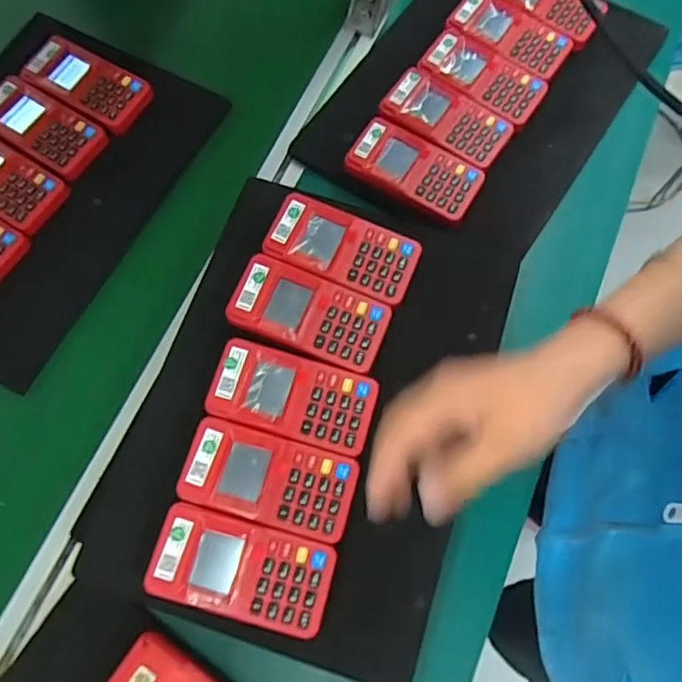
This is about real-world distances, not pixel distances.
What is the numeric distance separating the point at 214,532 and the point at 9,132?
16.94 inches

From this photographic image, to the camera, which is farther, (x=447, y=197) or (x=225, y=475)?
(x=447, y=197)

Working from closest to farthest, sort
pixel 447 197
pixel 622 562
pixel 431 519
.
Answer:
1. pixel 431 519
2. pixel 622 562
3. pixel 447 197

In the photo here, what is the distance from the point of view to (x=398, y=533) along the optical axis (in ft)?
1.350

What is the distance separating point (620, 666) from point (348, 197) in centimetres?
42.1

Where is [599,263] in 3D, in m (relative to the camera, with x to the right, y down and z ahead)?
(0.239, -0.071, 0.520)

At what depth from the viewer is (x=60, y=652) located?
41.2cm

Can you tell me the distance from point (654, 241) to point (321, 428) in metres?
1.249

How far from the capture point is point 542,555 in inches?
20.19

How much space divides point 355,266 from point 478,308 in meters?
0.109

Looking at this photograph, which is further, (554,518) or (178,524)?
(554,518)

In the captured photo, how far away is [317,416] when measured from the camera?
16.61 inches

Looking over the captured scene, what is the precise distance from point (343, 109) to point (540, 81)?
19.3 cm

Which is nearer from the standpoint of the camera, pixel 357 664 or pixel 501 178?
pixel 357 664

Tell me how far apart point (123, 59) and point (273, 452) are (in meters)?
0.445

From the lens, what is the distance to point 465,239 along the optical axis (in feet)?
1.656

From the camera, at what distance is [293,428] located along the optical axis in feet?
1.374

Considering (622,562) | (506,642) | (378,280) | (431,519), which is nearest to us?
(431,519)

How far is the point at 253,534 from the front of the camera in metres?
0.397

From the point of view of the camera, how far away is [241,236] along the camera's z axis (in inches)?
20.06

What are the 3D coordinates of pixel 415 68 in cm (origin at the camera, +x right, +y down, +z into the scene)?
(7.3, -26.7, 55.0)

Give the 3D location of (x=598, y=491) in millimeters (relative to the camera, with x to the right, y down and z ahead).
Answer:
(201, 118, 443)

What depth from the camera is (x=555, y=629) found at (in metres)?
0.453
